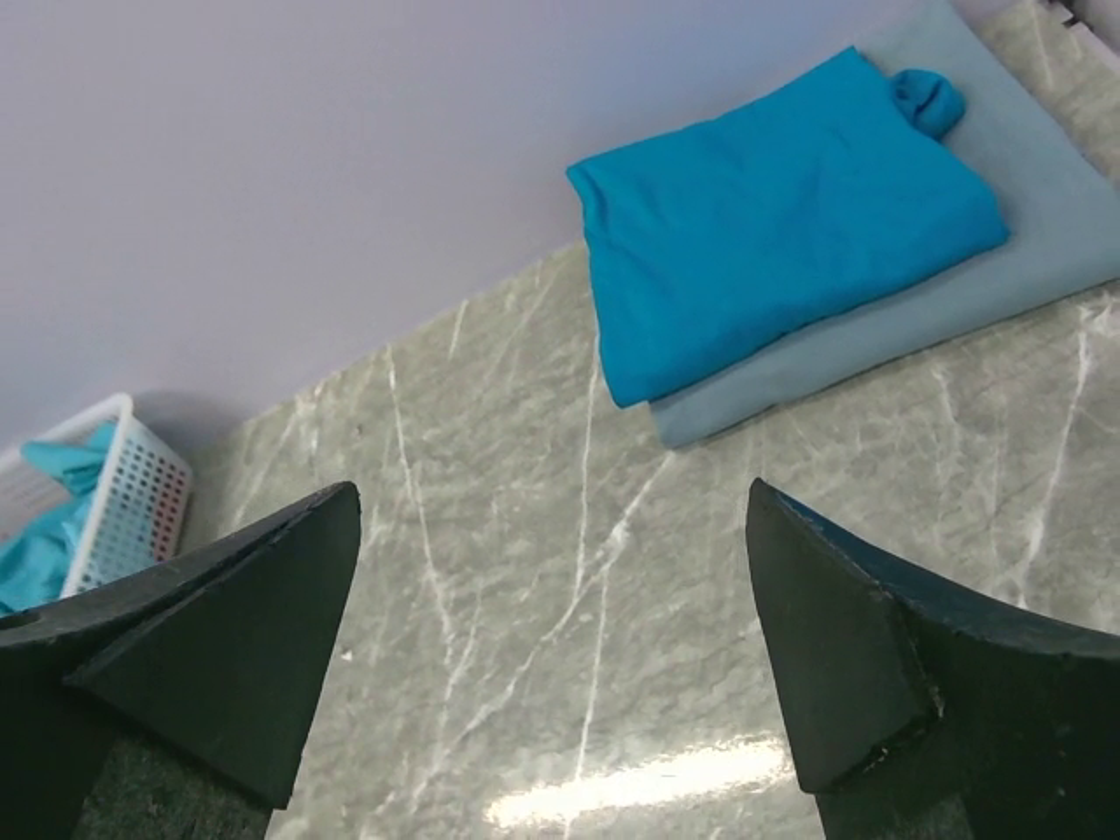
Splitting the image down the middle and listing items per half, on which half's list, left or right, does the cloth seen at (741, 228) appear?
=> Right
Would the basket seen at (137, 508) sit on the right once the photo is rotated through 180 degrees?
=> Yes
